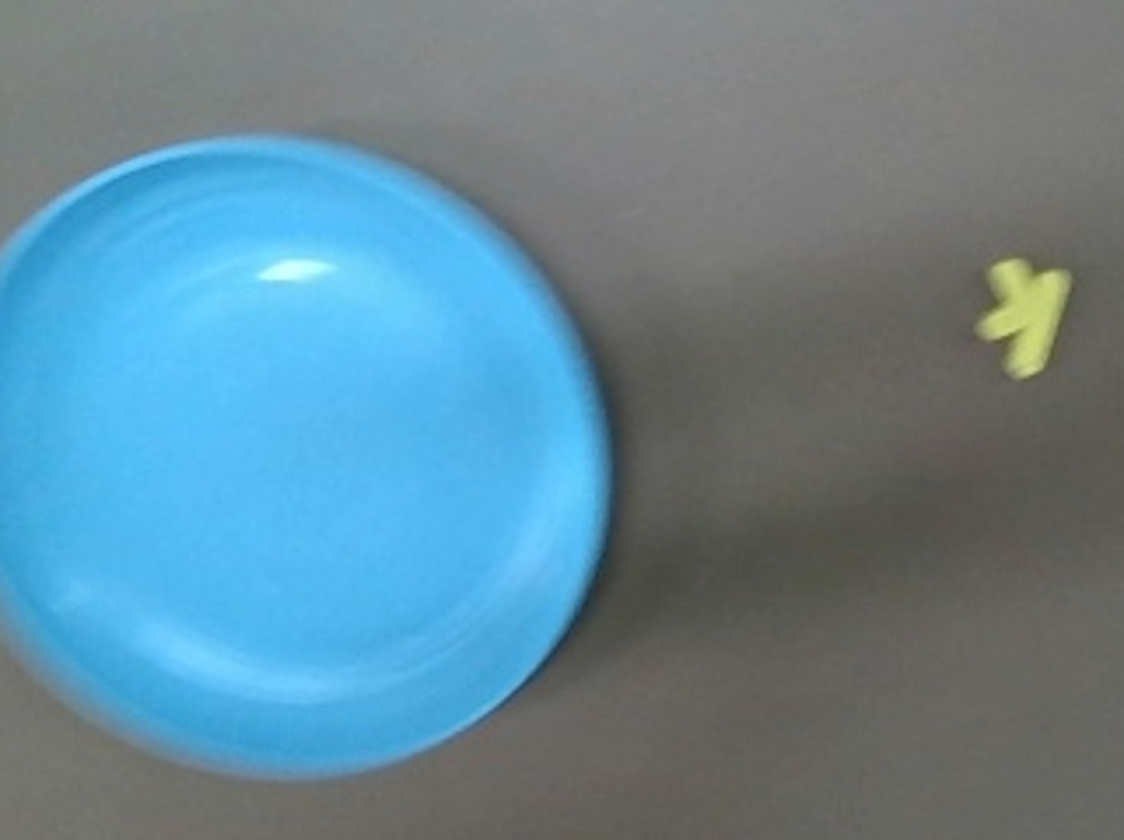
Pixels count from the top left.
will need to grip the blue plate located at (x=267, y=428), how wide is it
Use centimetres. I'd say 19.8 centimetres.
